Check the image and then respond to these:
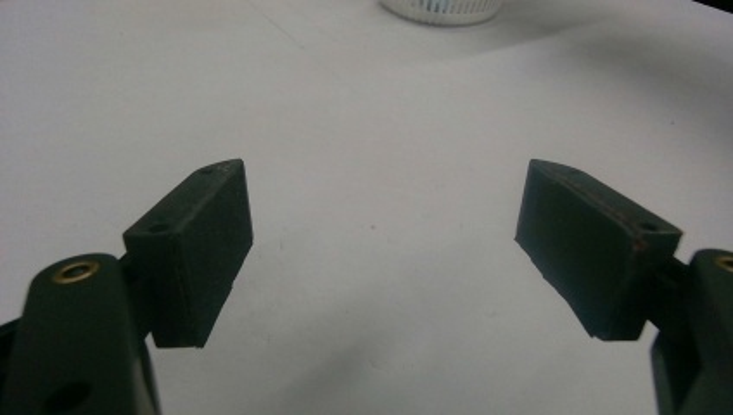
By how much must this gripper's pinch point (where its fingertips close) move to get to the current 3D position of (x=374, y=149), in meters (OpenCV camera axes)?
(-0.001, -0.028, 0.106)

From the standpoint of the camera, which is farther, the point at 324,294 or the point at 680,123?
the point at 680,123

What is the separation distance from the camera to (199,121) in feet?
0.697

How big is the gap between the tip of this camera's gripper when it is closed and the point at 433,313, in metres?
0.066

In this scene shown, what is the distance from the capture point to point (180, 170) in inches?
7.28

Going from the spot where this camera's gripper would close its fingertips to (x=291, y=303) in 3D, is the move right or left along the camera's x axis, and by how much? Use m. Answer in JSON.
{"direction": "left", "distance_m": 0.034}

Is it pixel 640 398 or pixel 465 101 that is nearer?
pixel 640 398

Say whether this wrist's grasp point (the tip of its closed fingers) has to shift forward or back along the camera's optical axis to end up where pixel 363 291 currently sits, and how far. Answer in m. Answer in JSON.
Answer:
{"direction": "forward", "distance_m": 0.044}

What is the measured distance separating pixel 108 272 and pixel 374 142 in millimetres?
166

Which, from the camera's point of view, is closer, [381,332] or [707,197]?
[381,332]

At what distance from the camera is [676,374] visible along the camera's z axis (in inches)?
2.55

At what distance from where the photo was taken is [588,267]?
82mm

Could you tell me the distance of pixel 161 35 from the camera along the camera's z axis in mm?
277

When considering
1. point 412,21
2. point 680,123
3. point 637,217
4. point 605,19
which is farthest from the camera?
point 605,19

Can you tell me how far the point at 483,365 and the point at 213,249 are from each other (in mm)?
105

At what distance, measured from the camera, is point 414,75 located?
0.278 meters

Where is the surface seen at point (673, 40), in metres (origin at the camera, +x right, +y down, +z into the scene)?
(0.320, -0.175, 0.389)

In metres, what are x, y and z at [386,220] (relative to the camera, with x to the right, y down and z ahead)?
(0.009, 0.006, 0.179)

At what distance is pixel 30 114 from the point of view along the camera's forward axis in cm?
20.0

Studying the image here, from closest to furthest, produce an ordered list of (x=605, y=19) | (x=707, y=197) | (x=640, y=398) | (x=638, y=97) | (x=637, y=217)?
(x=637, y=217), (x=640, y=398), (x=707, y=197), (x=638, y=97), (x=605, y=19)

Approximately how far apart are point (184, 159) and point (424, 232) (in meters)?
0.126

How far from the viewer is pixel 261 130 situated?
0.213 meters

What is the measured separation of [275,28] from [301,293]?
245mm

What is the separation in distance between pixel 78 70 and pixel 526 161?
0.925 ft

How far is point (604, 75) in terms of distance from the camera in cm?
31.4

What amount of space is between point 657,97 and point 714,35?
0.215 m

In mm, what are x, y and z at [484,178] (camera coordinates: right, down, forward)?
(65, -16, 207)
